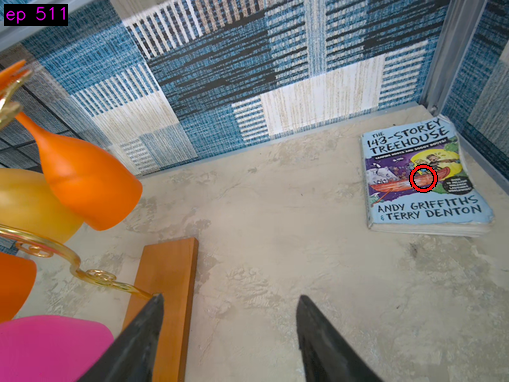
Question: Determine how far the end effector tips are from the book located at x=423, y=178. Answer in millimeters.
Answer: Around 387mm, I'd say.

